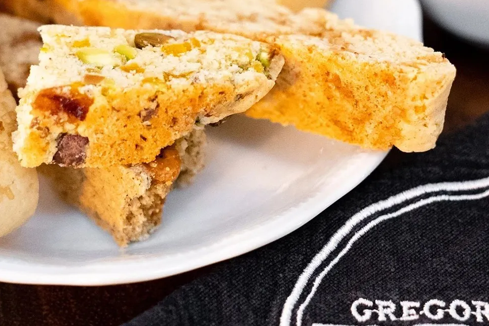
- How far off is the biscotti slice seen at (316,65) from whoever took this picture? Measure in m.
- 0.314 m
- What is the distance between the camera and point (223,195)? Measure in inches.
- 12.6 in
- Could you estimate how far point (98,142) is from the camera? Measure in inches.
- 11.6 in
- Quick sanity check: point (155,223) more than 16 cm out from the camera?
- yep
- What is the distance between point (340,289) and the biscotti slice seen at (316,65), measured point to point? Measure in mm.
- 53 mm
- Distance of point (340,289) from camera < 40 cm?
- yep
